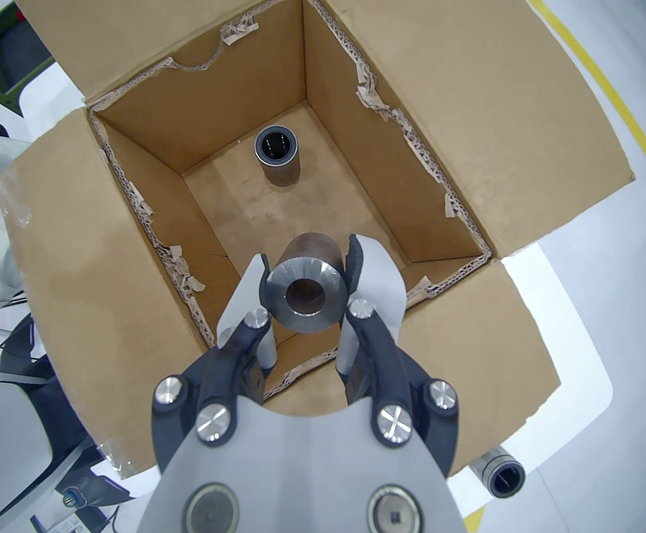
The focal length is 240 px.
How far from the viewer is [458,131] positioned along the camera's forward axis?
17.8cm

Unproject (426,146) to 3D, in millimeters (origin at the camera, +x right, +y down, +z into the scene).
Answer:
(92, -89, 190)

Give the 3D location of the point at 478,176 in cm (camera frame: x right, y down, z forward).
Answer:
(12.8, -6.2, 17.8)

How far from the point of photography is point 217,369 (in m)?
0.072

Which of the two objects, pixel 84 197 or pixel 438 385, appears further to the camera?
pixel 84 197

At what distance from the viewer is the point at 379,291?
8.9 centimetres

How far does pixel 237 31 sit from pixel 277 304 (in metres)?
0.255

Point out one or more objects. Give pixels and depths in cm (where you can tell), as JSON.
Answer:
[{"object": "table", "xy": [575, 343]}, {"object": "bearing", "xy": [277, 151]}, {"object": "steel sleeve", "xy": [308, 295], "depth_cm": 10.6}, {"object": "box", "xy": [444, 111], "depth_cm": 18.0}]

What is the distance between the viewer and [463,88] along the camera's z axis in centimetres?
17.4

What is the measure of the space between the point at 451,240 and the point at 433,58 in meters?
0.150

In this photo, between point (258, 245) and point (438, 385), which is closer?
point (438, 385)

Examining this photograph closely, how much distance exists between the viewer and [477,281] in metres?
0.181

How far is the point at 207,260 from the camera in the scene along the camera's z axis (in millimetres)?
266

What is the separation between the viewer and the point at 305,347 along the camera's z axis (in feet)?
0.774

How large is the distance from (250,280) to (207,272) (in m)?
0.163

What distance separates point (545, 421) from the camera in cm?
32.1

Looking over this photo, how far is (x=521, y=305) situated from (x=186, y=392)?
8.96 inches

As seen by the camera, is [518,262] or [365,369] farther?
[518,262]
